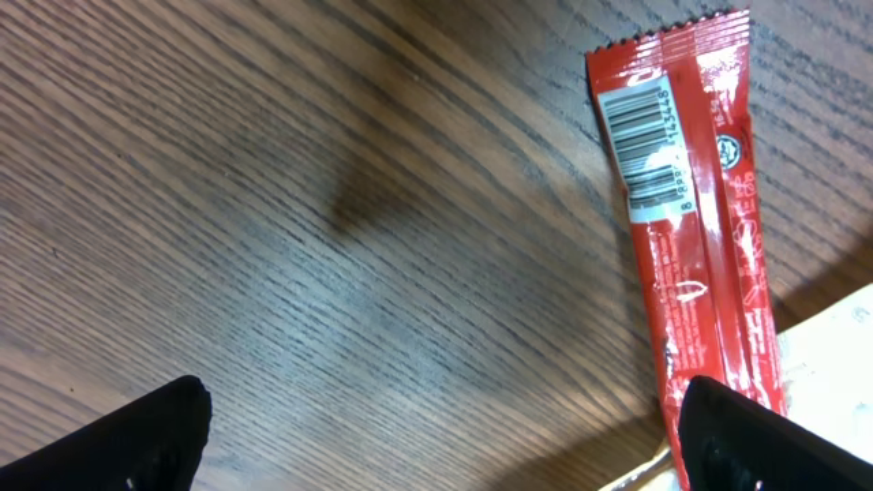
**Question:** In the gripper's frame, what is the left/right and up/down move toward the red stick packet?
(A) right 5.4cm, up 6.3cm
(B) right 5.4cm, down 6.3cm
(C) left 5.4cm, down 6.3cm
(D) left 5.4cm, up 6.3cm
**Answer:** (A) right 5.4cm, up 6.3cm

